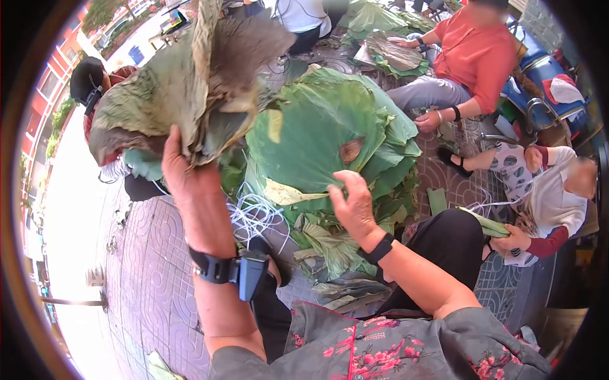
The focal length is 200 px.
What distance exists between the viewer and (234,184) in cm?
85.7

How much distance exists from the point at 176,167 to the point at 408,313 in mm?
461

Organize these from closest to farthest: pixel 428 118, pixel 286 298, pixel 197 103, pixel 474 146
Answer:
pixel 197 103, pixel 428 118, pixel 286 298, pixel 474 146

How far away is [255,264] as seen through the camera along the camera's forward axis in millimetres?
216

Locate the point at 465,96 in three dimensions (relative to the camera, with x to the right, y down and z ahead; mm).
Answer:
(733, -463, 644)

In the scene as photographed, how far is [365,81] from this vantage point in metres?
0.598

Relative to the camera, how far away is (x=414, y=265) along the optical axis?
0.292 meters

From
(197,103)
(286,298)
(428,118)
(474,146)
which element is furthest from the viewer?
(474,146)

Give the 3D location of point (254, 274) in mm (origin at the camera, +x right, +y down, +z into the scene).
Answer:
(-73, 102, 216)

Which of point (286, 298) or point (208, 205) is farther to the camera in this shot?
point (286, 298)

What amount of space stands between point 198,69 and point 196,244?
0.199m

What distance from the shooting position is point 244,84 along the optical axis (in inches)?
7.50

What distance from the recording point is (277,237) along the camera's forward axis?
814mm

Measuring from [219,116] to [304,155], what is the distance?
300mm

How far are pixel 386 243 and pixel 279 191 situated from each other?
0.320 m

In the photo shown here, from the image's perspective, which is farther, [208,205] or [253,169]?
[253,169]

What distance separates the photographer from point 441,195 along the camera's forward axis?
79.5cm

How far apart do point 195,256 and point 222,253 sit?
37mm

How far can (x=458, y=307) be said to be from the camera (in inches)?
8.45

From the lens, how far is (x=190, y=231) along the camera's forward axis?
197 millimetres

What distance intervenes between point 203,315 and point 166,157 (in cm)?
22.9

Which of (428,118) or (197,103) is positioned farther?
(428,118)

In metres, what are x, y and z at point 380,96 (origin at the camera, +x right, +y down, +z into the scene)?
(0.234, -0.338, 0.603)
